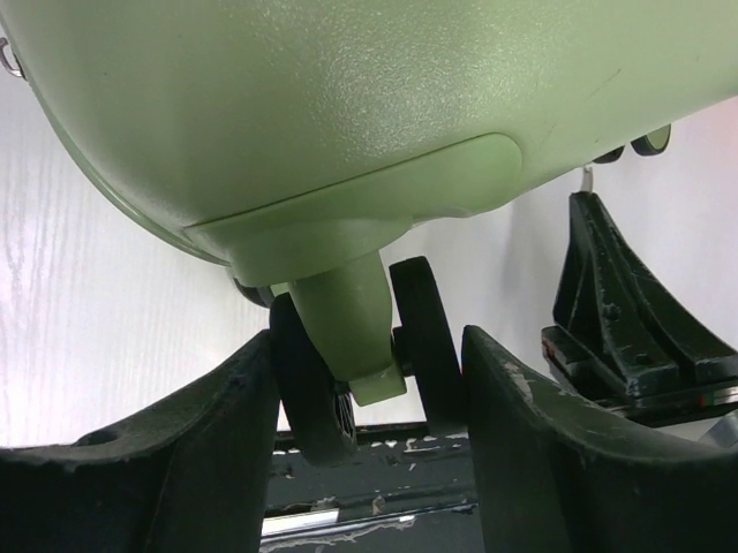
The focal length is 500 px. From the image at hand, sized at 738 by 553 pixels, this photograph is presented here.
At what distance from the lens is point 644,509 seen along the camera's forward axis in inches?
1.98

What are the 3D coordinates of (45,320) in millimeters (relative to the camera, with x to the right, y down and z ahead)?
(-176, 24, 272)

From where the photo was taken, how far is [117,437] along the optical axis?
0.247 ft

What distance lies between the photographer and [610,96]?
127 mm

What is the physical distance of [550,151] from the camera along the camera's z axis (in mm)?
131

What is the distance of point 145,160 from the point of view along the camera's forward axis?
105mm

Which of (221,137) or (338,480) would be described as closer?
(221,137)

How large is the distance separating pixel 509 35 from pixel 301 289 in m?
0.076

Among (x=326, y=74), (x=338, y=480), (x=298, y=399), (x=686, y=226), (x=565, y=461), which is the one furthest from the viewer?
(x=686, y=226)

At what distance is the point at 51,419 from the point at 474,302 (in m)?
0.288

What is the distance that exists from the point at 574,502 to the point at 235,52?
0.094 metres

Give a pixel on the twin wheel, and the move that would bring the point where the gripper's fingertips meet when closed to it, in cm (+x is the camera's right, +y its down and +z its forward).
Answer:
[428,346], offset (1.5, -0.1, -1.7)

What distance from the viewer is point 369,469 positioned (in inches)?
14.45

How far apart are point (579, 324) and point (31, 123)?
1.039 feet

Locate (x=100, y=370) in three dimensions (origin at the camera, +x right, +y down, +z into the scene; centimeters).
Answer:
(-15.4, 5.4, 28.6)

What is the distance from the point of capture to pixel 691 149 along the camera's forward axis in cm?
46.8

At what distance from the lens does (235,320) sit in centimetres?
31.5

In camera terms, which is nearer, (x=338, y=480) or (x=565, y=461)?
(x=565, y=461)
